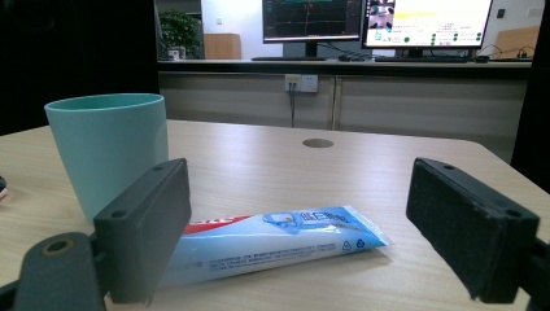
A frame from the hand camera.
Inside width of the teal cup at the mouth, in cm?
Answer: 8.2 centimeters
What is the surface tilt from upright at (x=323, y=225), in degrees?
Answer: 79°
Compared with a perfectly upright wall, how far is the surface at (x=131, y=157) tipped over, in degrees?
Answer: 6°
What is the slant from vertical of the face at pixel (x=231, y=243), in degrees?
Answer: 56°
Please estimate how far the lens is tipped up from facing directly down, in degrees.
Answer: 70°
